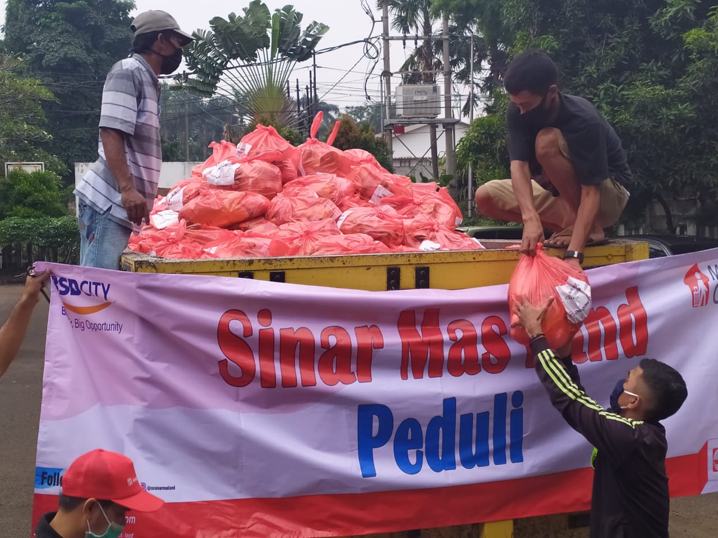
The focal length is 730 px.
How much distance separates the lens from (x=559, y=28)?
1145cm

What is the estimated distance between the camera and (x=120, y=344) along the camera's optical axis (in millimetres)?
2865

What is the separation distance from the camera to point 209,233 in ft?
13.4

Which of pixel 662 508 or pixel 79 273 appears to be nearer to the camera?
pixel 662 508

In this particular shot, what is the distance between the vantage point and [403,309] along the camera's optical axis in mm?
3072

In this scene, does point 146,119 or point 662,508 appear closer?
point 662,508

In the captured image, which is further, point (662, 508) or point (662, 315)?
point (662, 315)

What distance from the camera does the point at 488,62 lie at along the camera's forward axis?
30.6 m

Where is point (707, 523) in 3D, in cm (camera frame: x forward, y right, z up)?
(450, 214, -157)

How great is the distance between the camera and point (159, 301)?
9.48 feet

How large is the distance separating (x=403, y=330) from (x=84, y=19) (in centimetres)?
4172

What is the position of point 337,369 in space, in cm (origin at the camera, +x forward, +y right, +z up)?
(303, -9, -41)

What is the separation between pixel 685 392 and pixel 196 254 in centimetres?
235

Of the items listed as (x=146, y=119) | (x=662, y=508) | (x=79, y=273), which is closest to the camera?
(x=662, y=508)

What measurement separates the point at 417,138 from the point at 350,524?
2133 inches

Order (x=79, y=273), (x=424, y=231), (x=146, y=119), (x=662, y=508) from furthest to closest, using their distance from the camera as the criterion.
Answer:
1. (x=424, y=231)
2. (x=146, y=119)
3. (x=79, y=273)
4. (x=662, y=508)

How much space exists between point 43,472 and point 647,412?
2157mm

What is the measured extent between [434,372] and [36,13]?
141 feet

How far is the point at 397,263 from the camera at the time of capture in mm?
3115

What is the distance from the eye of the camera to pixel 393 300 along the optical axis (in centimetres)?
305

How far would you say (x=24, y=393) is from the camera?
7.42m

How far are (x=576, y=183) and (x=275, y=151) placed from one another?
2133 mm

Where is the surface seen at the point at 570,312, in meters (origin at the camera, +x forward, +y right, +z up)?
(2.97, 0.86, -0.18)
